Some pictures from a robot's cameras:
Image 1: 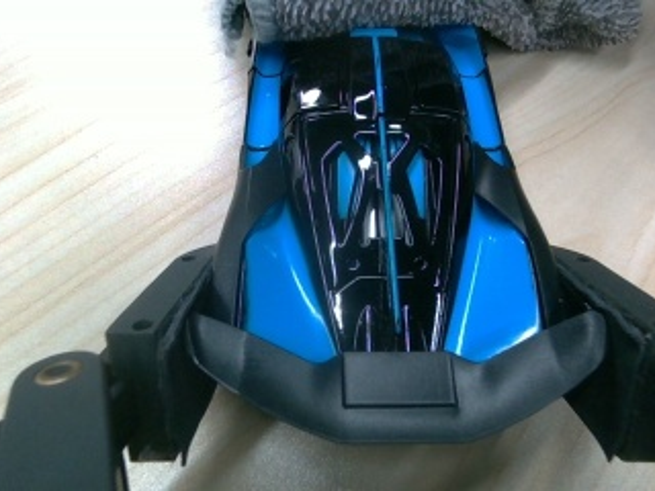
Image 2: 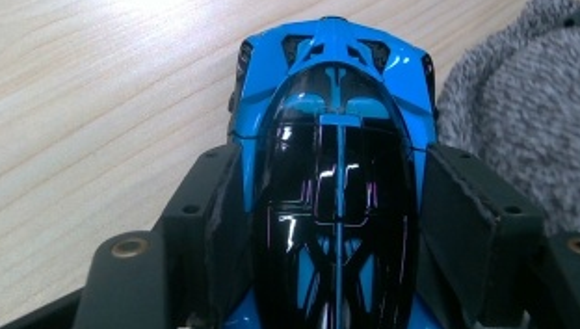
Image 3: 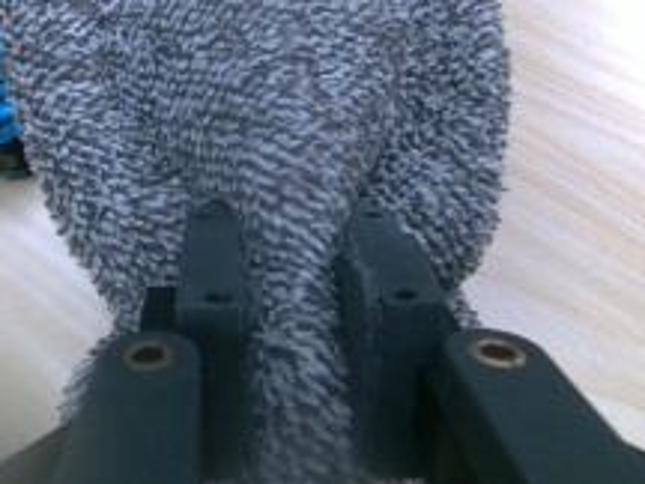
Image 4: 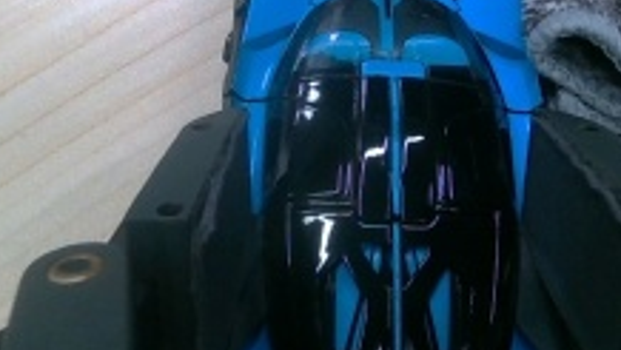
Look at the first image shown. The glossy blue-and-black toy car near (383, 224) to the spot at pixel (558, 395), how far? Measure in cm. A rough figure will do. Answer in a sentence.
The glossy blue-and-black toy car near (383, 224) and the spot at pixel (558, 395) are 4 centimeters apart.

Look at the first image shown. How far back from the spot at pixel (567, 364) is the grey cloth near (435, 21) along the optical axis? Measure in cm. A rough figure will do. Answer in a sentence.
The depth gap between the spot at pixel (567, 364) and the farther grey cloth near (435, 21) is 4 centimeters.

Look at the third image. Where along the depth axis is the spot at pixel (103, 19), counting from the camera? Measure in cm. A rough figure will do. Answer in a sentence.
The camera sees the spot at pixel (103, 19) at a depth of 11 centimeters.

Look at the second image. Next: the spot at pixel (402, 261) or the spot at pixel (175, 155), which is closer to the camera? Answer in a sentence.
Between the spot at pixel (402, 261) and the spot at pixel (175, 155), the lens is nearest to the spot at pixel (402, 261).

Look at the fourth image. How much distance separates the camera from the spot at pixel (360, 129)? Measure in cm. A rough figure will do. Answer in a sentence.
The camera is separated from the spot at pixel (360, 129) by 9 centimeters.

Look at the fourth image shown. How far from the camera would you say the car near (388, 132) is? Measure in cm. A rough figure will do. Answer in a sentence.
Measured from the camera, the car near (388, 132) is 9 centimeters away.

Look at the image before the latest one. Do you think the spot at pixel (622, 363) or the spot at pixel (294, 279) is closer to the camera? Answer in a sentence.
Comparing the spot at pixel (622, 363) with the spot at pixel (294, 279), the nearer to the camera is the spot at pixel (294, 279).

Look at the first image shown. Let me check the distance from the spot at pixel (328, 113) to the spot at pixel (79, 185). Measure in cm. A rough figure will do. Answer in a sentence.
The distance separating the spot at pixel (328, 113) and the spot at pixel (79, 185) is roughly 8 centimeters.

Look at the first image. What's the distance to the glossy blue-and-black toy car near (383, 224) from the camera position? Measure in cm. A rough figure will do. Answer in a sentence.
The glossy blue-and-black toy car near (383, 224) has a depth from the camera of 7 centimeters.

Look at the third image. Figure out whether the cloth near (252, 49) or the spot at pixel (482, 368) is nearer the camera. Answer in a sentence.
Of the spot at pixel (482, 368) and the cloth near (252, 49), the one in front from the camera's view is the spot at pixel (482, 368).

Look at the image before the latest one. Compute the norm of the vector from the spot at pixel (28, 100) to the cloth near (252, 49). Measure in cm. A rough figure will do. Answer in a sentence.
The spot at pixel (28, 100) and the cloth near (252, 49) are 4 centimeters apart.

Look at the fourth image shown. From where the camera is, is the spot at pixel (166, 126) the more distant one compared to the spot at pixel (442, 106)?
Yep

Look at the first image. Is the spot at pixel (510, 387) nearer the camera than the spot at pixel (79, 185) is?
Yep

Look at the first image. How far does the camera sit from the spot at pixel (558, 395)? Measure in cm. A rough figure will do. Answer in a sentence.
The range from the camera to the spot at pixel (558, 395) is 6 centimeters.

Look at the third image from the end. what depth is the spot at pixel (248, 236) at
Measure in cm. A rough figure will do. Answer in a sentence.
The spot at pixel (248, 236) has a depth from the camera of 9 centimeters.

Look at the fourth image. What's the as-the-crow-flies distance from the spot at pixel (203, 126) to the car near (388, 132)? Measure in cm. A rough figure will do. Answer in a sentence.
The 3D distance between the spot at pixel (203, 126) and the car near (388, 132) comes to 3 centimeters.

